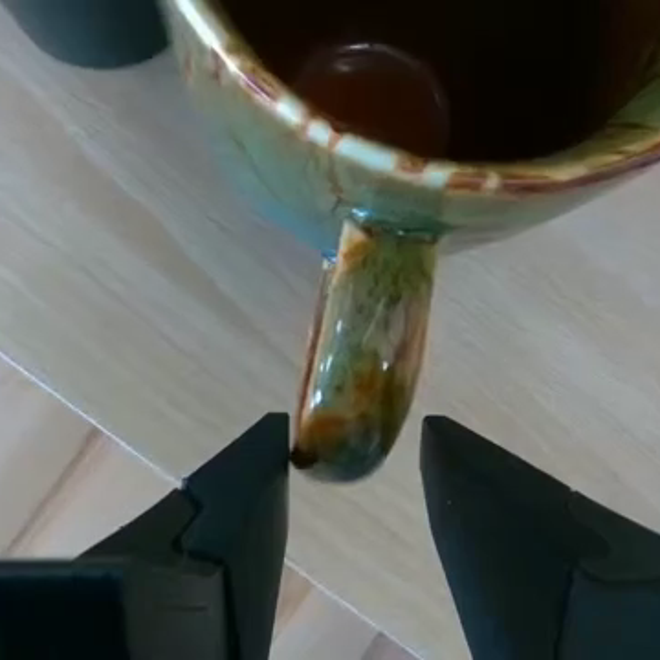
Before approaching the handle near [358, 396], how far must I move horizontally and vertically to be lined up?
0.2 cm left; 1.5 cm up

